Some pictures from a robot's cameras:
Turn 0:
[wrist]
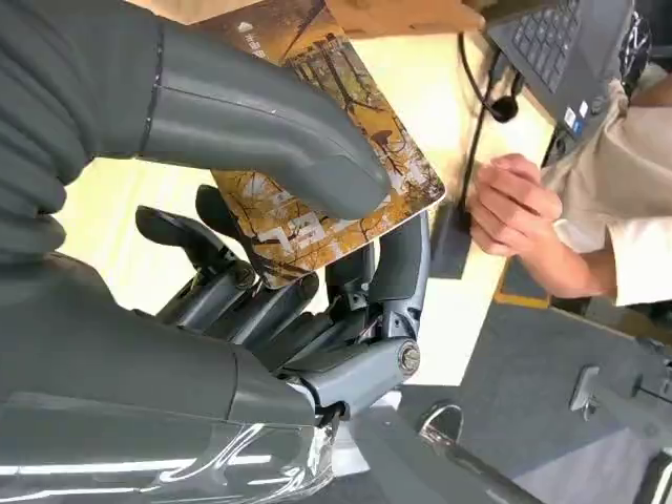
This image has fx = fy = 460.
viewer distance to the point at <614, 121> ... 727 mm.
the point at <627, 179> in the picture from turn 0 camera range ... 677 mm.
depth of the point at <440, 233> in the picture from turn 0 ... 432 mm.
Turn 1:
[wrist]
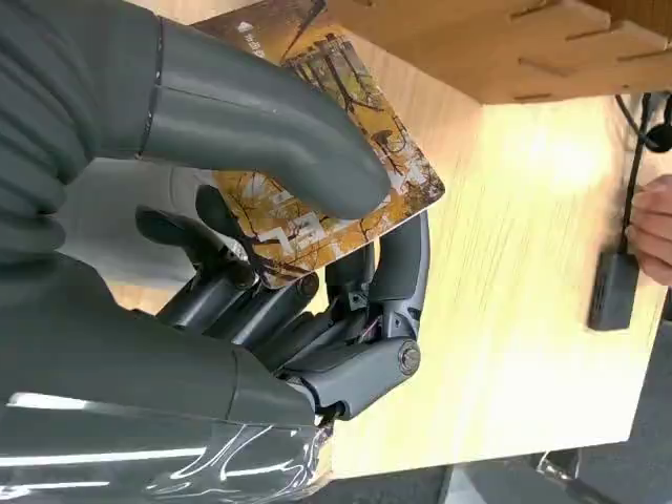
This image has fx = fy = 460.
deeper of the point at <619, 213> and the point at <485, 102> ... The point at <619, 213>.
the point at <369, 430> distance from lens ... 287 mm.
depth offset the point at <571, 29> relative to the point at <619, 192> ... -213 mm.
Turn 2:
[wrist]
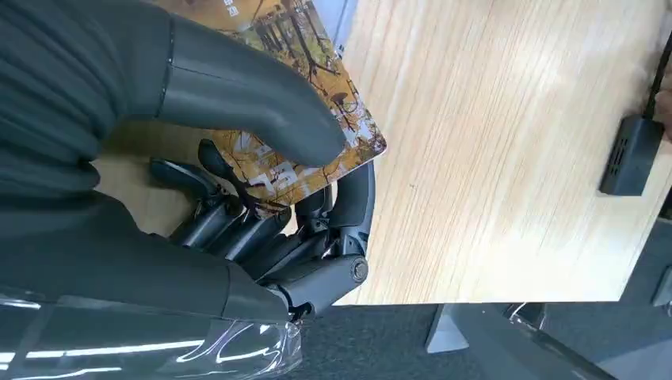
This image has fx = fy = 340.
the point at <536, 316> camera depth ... 1674 mm.
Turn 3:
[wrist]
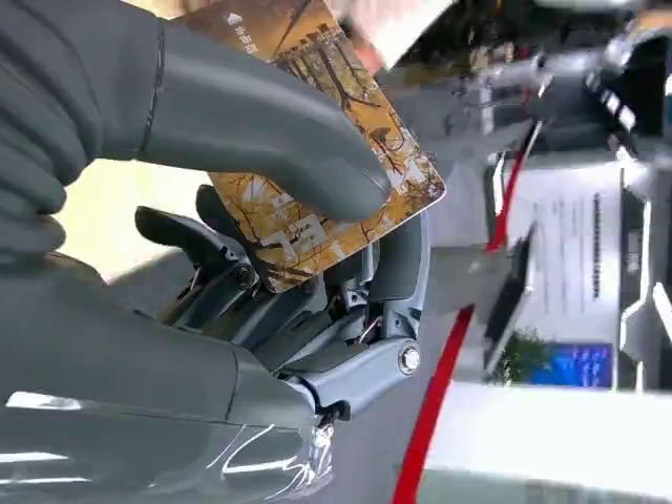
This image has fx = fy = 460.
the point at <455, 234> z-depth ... 4839 mm.
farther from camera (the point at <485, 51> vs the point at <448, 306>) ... The point at <485, 51>.
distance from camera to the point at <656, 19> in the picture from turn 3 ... 1543 mm.
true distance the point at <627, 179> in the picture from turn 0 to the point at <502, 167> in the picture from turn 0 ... 410 mm.
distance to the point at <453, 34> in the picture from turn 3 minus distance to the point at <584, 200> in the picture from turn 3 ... -4205 mm.
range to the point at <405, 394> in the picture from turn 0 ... 1753 mm.
